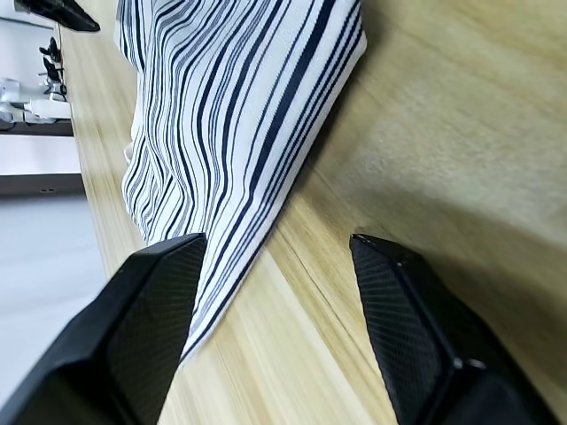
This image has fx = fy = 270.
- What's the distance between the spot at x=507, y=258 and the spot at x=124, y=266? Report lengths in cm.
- Close to 9.5 centimeters.
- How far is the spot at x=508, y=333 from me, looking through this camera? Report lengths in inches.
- 2.7 inches or so.
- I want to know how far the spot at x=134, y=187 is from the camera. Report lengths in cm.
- 29.3 centimeters from the camera.
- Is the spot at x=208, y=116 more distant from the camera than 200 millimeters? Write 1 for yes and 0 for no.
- 0
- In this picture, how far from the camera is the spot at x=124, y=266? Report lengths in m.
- About 0.067 meters from the camera.
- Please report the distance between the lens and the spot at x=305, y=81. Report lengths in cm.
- 9.3 centimeters from the camera.
